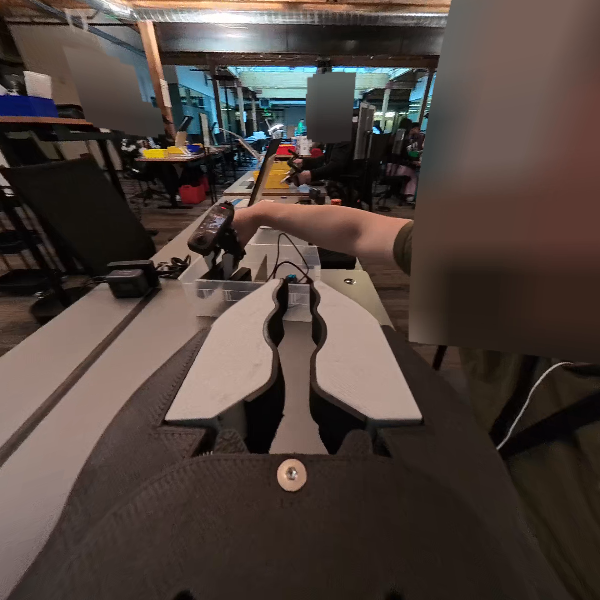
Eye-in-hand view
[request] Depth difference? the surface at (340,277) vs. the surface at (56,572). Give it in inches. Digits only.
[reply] 27.4
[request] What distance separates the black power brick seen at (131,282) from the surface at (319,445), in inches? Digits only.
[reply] 22.3
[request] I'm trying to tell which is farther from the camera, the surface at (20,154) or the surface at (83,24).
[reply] surface at (83,24)
